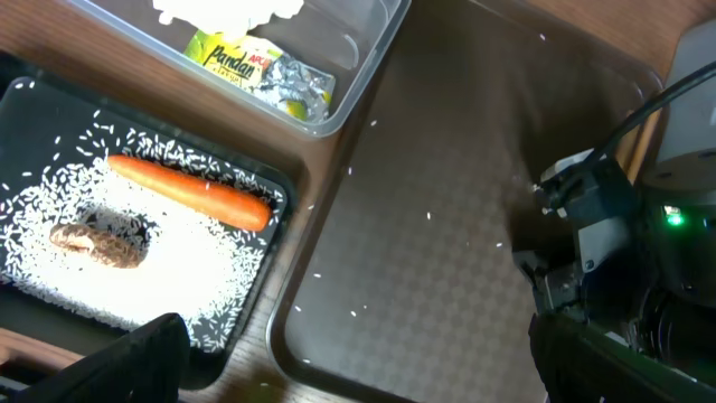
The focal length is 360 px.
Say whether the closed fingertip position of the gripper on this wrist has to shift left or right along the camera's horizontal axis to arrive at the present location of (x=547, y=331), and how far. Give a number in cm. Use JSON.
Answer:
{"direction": "right", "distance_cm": 4.7}

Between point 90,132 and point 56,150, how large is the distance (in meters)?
0.031

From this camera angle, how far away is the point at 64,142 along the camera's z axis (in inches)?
12.02

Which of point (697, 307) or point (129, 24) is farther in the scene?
point (129, 24)

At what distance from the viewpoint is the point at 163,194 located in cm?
30.1

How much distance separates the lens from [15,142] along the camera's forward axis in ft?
0.987

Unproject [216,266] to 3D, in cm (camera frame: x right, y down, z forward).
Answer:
(-12.7, 5.7, 31.9)

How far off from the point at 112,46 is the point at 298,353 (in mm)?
317

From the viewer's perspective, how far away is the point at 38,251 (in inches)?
11.90

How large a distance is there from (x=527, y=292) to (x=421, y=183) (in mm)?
153

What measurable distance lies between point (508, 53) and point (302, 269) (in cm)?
29.0

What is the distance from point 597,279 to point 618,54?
0.268m

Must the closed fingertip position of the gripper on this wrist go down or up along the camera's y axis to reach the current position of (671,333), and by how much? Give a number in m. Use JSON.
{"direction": "down", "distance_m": 0.037}

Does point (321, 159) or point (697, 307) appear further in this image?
point (321, 159)

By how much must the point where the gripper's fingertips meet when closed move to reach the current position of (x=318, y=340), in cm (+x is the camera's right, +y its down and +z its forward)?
(-3.8, 9.3, 23.8)

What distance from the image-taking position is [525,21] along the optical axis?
1.185ft

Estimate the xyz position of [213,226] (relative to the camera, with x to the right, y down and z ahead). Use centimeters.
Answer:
(-13.0, 2.1, 31.9)

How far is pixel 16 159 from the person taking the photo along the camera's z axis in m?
0.301

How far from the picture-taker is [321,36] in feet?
1.099

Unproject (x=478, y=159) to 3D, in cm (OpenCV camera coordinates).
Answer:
(11.5, -4.2, 35.3)

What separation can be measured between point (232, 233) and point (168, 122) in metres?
0.112

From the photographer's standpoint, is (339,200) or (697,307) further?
(339,200)

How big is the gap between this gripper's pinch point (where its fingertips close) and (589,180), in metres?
0.218

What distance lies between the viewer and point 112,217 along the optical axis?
30.9 cm

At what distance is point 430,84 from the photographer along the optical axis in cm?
34.8
